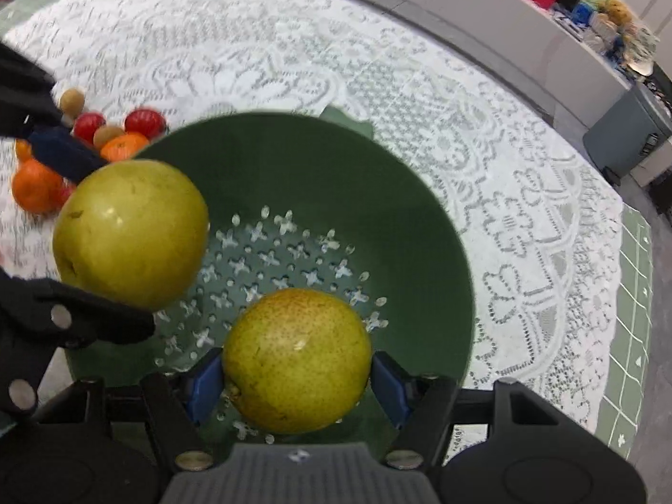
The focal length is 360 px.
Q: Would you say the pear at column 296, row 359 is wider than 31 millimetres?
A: yes
